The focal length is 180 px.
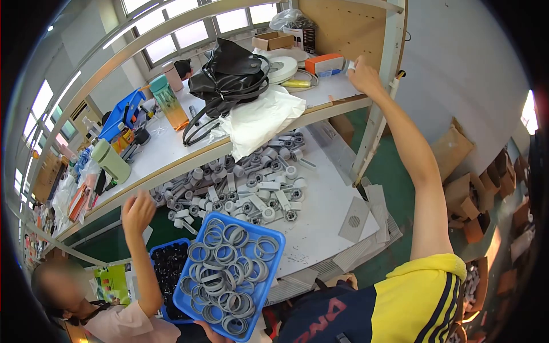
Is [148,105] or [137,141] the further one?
[148,105]

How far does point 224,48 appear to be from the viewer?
463mm

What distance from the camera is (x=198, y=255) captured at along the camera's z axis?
44.7cm

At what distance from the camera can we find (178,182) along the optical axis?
101.5 centimetres

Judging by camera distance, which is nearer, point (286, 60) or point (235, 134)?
point (235, 134)

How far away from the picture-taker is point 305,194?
88.3cm

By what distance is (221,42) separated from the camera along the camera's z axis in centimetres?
45.2

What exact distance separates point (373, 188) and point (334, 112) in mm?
595

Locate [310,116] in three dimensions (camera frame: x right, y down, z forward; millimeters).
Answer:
(108, -170, 491)

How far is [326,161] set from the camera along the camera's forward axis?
968 millimetres

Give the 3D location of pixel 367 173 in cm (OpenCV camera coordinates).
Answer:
(93.6, -0.8, 160.0)

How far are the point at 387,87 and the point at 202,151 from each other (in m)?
0.604

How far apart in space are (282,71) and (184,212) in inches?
34.25

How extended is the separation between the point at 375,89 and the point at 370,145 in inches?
15.27

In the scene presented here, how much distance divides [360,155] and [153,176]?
82.7 centimetres

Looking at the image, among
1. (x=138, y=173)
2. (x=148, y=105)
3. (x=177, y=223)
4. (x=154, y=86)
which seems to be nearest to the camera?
(x=154, y=86)

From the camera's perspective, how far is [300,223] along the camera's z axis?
2.648ft

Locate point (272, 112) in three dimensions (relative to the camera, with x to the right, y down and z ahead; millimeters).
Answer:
(-4, -164, 444)

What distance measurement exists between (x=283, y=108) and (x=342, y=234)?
621 millimetres

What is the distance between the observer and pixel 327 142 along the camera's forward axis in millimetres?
1028

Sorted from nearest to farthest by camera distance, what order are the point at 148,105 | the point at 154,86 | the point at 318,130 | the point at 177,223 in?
the point at 154,86
the point at 148,105
the point at 177,223
the point at 318,130

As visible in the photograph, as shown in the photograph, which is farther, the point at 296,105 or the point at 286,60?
the point at 286,60

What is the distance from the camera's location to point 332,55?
563mm
